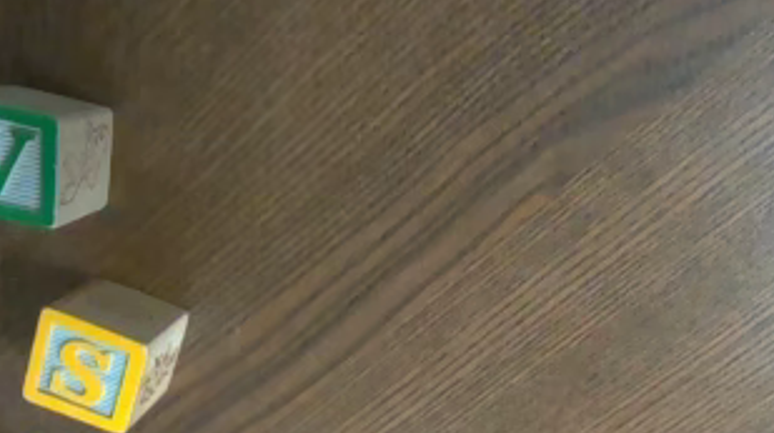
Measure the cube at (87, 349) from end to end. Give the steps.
Actual span ≈ 3.8 cm
Endpoints: (38, 333), (171, 377)
Span in the image = √((171 - 38)² + (377 - 333)²) = 140 px
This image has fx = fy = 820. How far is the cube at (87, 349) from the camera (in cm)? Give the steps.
Distance from the camera = focal length × actual span / span in the image = 820 × 3.8 / 140 = 22.3 cm
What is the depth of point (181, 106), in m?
0.231
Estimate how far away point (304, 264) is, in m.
0.245
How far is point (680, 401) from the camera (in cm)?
25.7
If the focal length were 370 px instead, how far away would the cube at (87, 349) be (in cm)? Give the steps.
Distance from the camera = focal length × actual span / span in the image = 370 × 3.8 / 140 = 10.0 cm
